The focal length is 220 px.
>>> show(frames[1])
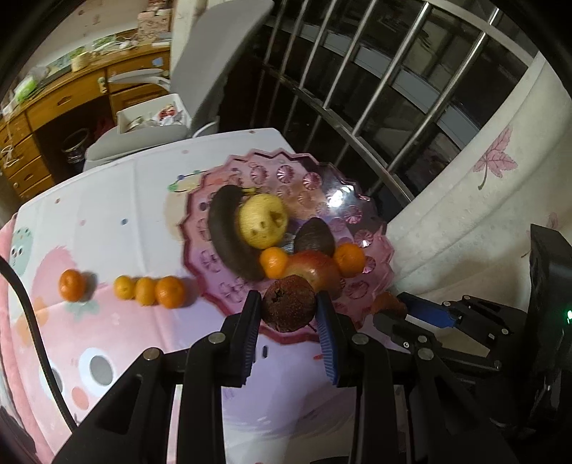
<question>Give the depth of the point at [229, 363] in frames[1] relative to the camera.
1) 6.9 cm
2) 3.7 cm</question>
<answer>1</answer>
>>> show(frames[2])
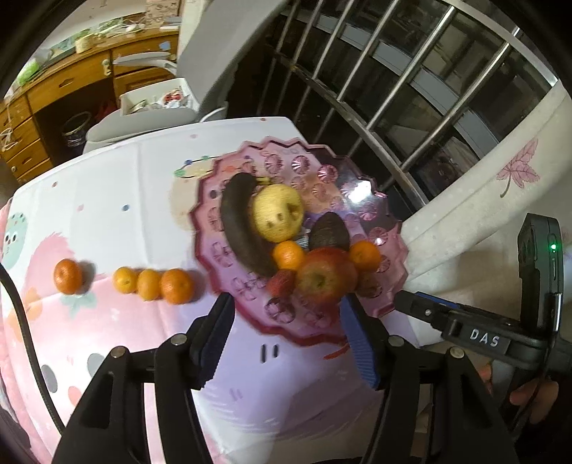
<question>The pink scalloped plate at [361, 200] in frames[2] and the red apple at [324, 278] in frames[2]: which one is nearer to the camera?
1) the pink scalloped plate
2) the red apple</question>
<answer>2</answer>
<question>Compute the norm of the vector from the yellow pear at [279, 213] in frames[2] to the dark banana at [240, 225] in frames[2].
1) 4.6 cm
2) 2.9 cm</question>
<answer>1</answer>
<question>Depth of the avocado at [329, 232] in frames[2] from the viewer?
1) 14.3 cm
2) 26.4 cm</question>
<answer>2</answer>
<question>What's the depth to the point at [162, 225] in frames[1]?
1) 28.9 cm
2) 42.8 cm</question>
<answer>1</answer>
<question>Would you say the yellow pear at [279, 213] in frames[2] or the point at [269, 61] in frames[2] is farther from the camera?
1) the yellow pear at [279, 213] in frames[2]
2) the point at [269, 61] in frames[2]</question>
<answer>2</answer>
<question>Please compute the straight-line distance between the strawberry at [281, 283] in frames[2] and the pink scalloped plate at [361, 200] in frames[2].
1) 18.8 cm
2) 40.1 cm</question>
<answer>1</answer>
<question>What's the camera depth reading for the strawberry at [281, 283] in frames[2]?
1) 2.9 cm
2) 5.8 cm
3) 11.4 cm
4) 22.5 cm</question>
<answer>4</answer>
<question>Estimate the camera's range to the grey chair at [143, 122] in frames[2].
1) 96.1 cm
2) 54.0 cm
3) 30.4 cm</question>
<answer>3</answer>
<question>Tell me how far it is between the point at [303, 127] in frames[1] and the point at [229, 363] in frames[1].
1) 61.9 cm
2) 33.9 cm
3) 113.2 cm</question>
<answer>1</answer>
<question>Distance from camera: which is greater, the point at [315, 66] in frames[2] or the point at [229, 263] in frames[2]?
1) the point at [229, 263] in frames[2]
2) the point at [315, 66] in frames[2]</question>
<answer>2</answer>
